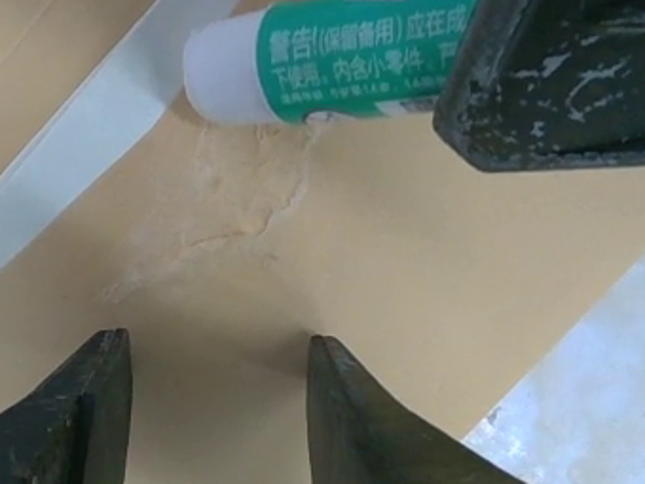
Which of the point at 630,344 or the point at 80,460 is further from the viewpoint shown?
the point at 630,344

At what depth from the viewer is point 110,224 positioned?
0.147 metres

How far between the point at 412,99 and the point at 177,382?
2.82 inches

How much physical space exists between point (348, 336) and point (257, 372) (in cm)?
1.8

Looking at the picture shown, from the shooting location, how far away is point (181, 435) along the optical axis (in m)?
0.154

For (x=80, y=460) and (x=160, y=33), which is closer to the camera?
(x=80, y=460)

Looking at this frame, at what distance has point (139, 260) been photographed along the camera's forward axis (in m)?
0.149

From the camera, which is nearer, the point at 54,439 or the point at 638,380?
the point at 54,439

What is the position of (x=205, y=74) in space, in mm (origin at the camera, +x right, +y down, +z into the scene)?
(-19, -27, 131)

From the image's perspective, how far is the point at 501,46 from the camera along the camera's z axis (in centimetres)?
8.8

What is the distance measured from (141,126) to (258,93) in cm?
3.0

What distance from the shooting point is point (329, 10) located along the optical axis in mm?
117

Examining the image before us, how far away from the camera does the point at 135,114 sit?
144mm

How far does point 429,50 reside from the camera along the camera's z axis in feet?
0.356

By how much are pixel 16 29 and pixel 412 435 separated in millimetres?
99

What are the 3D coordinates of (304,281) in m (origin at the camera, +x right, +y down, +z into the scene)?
(-0.004, 0.007, 0.152)

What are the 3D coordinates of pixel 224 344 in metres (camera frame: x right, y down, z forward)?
(-0.019, 0.019, 0.153)

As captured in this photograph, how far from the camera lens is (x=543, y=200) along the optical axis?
0.508 feet

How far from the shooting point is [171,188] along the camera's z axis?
0.147 meters

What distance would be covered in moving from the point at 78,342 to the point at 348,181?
0.058 metres
